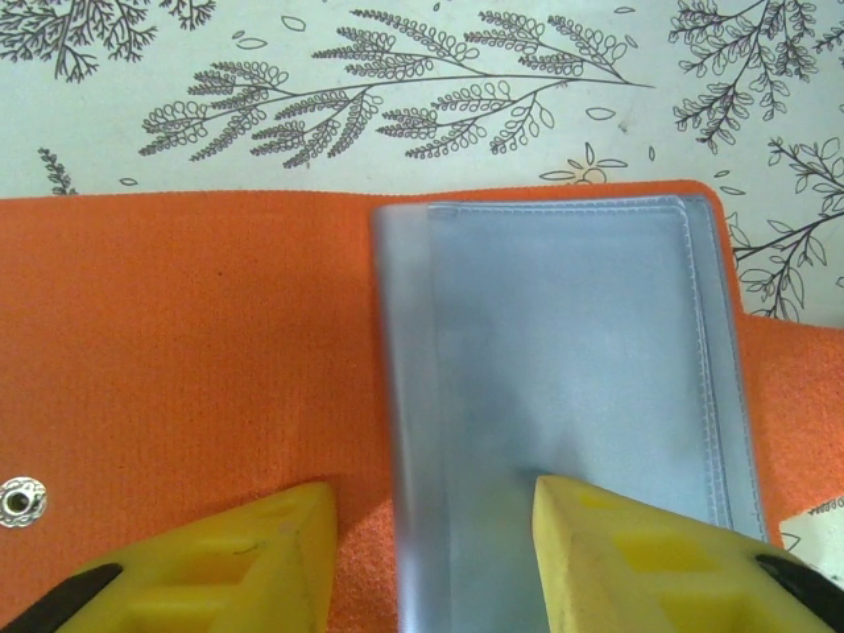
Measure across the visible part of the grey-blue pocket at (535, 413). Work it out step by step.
Physical span ≈ 7.0 cm
Opposite edges: (392, 423), (744, 400)
Span in the image = sqrt((744 - 392)^2 + (423 - 400)^2) = 353 px
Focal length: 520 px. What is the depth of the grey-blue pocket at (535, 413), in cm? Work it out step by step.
Depth = focal length * physical span / span in the image = 520 * 7.0 / 353 = 10.3 cm
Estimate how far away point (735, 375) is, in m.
0.102
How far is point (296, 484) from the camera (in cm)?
9.4
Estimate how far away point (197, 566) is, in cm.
7.1
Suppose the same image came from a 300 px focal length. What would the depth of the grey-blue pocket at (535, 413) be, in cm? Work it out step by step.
Depth = focal length * physical span / span in the image = 300 * 7.0 / 353 = 5.9 cm
